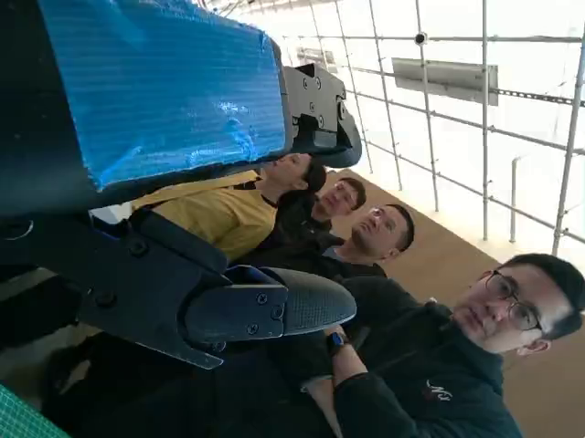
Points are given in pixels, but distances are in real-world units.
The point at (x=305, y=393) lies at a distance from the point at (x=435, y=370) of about 0.247 metres.
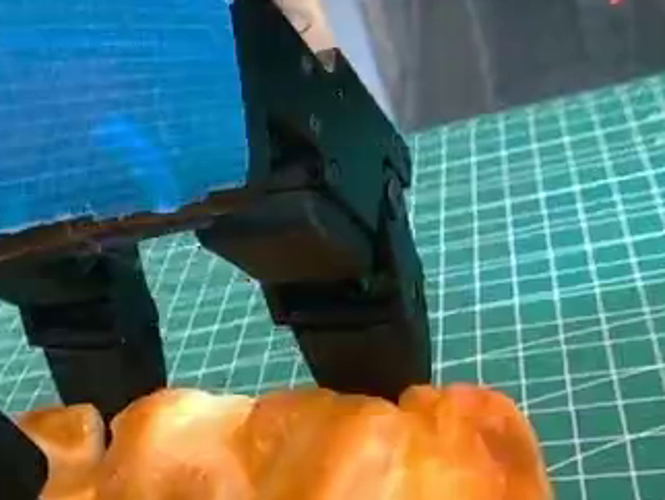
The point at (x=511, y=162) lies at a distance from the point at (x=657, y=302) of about 0.083 metres.
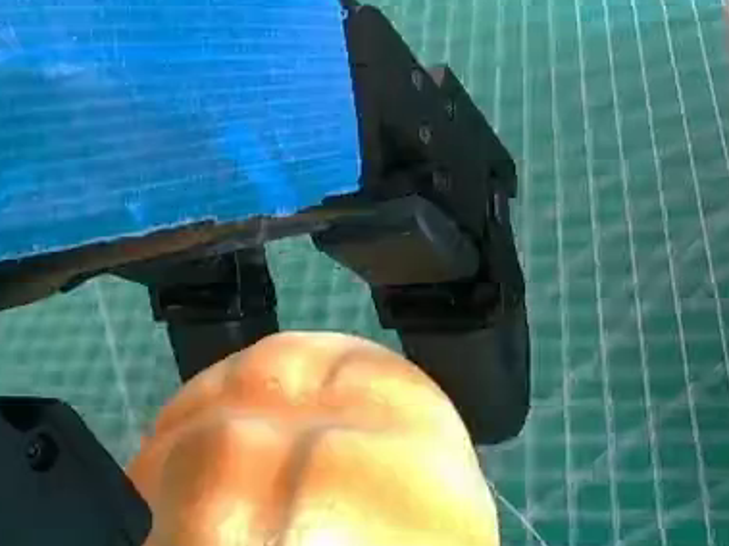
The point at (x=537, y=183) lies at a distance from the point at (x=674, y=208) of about 0.041 metres.
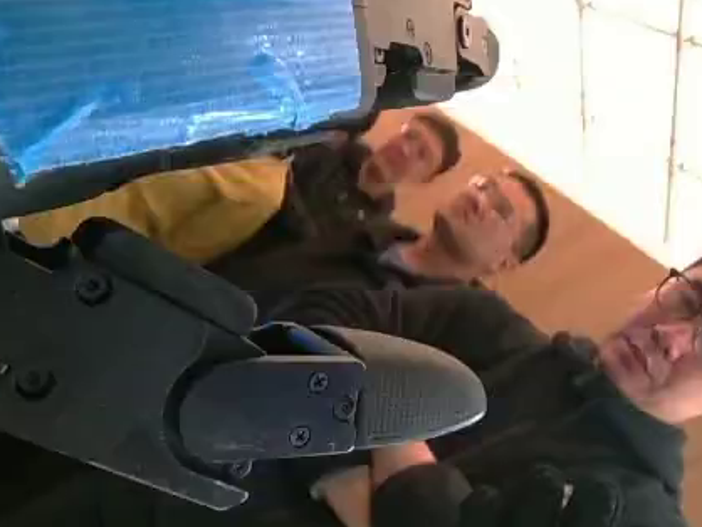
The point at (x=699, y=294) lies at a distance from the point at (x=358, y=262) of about 0.627 metres.
